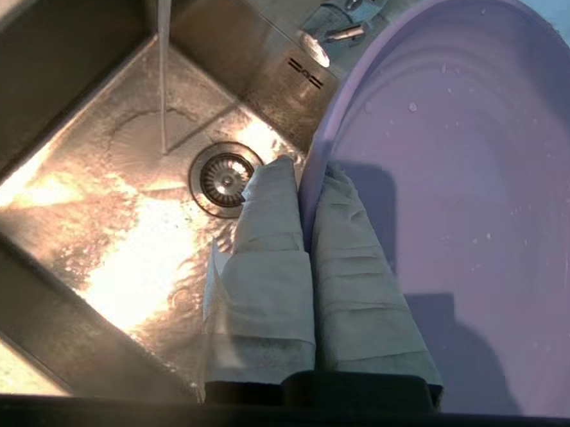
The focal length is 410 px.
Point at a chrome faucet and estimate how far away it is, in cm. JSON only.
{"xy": [337, 25], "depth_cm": 39.4}
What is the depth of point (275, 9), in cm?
45.7
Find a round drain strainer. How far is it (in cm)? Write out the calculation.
Position in the image: (225, 163)
Edges: (206, 210), (236, 143)
Apparent size = sqrt((236 - 206)^2 + (210 - 143)^2) = 73 px
Actual size: about 11.7 cm
Distance from the camera = focal length * actual size / apparent size = 410 * 11.7 / 73 = 65.7 cm
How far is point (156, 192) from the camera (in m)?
0.621
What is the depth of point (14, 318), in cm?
40.0
